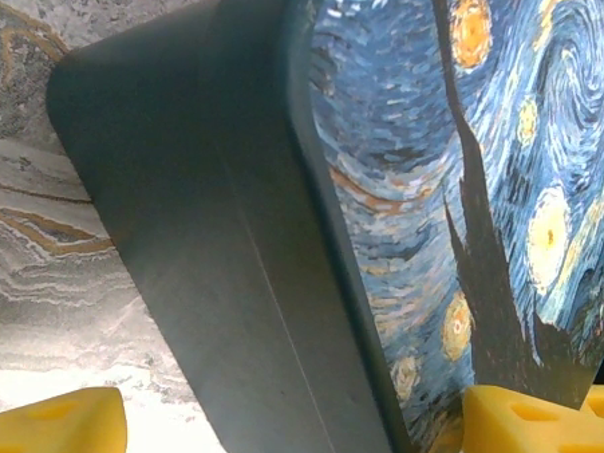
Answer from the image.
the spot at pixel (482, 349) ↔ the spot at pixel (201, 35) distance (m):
0.071
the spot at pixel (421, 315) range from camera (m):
0.079
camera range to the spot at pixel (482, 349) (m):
0.095
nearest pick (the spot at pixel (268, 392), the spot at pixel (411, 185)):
spot at pixel (411, 185)
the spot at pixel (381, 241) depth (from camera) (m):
0.069
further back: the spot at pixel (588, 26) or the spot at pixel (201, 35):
spot at pixel (588, 26)
